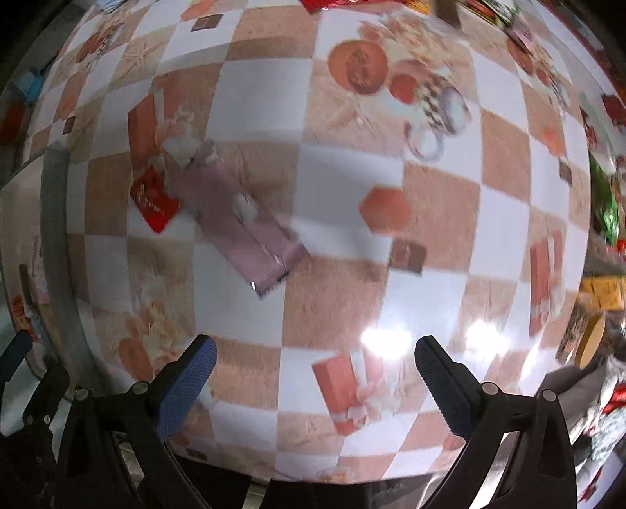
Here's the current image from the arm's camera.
Question: Less than 21 cm from the camera: is that where point column 397, row 273 is? Yes or no?
Answer: yes

Question: Camera-wise, point column 364, row 392 or point column 188, row 130, which is closer?
Answer: point column 188, row 130

Question: Give me the depth of point column 133, row 242. (in centimetres)
Answer: 15.7

